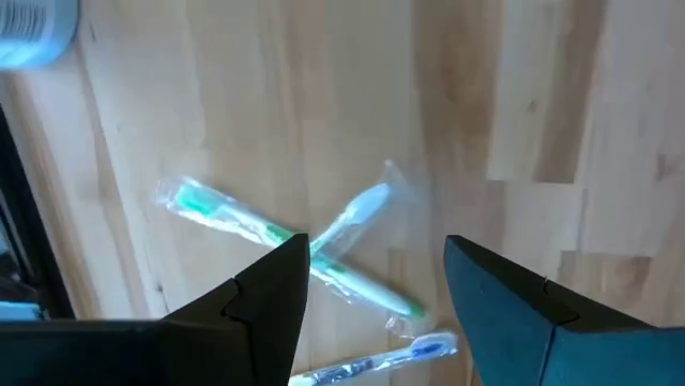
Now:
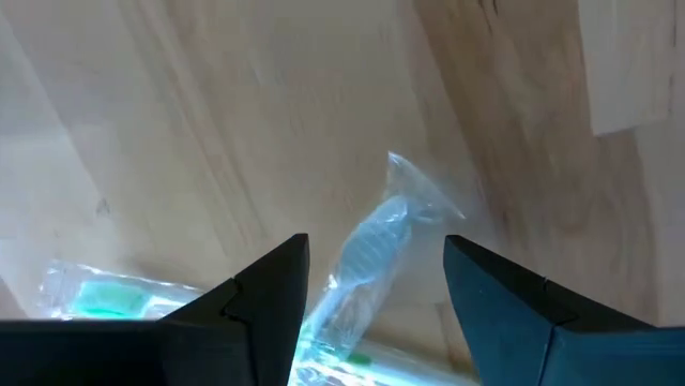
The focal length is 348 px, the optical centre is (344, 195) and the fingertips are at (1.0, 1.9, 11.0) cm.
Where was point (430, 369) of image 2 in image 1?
[376, 285]
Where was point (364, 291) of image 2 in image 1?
[353, 229]
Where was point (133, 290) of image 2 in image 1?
[213, 197]
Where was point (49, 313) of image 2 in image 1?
[160, 200]
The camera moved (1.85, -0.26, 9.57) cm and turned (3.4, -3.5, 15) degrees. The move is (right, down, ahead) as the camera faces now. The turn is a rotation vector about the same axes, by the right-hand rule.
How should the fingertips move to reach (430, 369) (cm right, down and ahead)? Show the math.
Same point in image 1: (376, 285)
Lens distortion: small
Corrected for the turn = (376, 285) rotated by (-3.4, 3.5, -15) degrees = (424, 294)
Parallax in y = 294 − 369 = -75 px
Pixels from centre = 294 − 195 = 99 px
Depth = (focal length × move down − pixels from centre × move ahead) / parallax = (348 × (-0.26) − 99 × 9.57) / (-75) = (-90.48 − 947.43) / (-75) = -1037.91 / (-75) = 13.8 cm
Right of the camera = (x − centre x) × depth / focal length = (430 − 344) × 13.8 / 348 = 3.4 cm
Down from the camera = (y − centre y) × depth / focal length = (369 − 195) × 13.8 / 348 = 6.9 cm
Offset = (right, down, depth) − fingertips = (3.4, 6.9, 13.8) − (1.0, 1.9, 11.0) = (2.4, 5.0, 2.8) cm
Between the fingers? no
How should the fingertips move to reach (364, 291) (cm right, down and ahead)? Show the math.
Same point in image 1: (353, 229)
Lens distortion: small
Corrected for the turn = (353, 229) rotated by (-3.4, 3.5, -15) degrees = (386, 244)
Parallax in y = 244 − 291 = -47 px
Pixels from centre = 244 − 195 = 49 px
Depth = (focal length × move down − pixels from centre × move ahead) / parallax = (348 × (-0.26) − 49 × 9.57) / (-47) = (-90.48 − 468.93) / (-47) = -559.41 / (-47) = 11.9 cm
Right of the camera = (x − centre x) × depth / focal length = (364 − 344) × 11.9 / 348 = 0.7 cm
Down from the camera = (y − centre y) × depth / focal length = (291 − 195) × 11.9 / 348 = 3.3 cm
Offset = (right, down, depth) − fingertips = (0.7, 3.3, 11.9) − (1.0, 1.9, 11.0) = (-0.3, 1.4, 0.9) cm
Between the fingers? maybe
